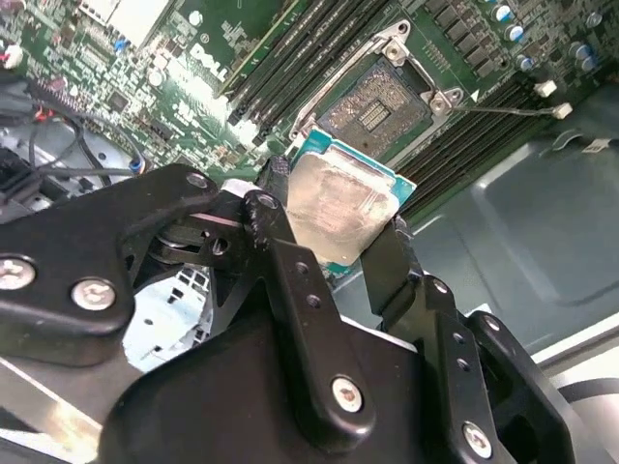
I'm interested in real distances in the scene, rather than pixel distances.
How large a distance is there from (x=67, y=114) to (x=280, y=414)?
270mm

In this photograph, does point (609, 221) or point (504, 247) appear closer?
point (609, 221)

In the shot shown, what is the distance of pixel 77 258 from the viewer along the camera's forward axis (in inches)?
2.53

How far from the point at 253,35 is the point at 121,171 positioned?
0.132 meters

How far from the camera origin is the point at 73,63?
0.243m

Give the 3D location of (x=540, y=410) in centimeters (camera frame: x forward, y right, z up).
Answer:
(8.8, 5.4, -4.2)

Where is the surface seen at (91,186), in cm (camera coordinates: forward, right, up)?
(30.8, -17.5, 3.6)

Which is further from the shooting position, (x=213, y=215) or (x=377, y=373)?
(x=213, y=215)

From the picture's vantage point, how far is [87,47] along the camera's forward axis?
238 mm

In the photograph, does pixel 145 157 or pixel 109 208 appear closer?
pixel 109 208

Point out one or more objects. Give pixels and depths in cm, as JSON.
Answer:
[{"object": "cpu", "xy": [338, 208], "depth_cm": 14.3}]

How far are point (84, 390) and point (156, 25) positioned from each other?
23.0cm

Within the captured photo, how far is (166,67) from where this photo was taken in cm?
24.3

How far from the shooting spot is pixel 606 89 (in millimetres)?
241

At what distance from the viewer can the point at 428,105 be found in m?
0.250

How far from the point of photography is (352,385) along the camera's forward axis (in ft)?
0.212

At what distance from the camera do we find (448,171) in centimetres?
27.8
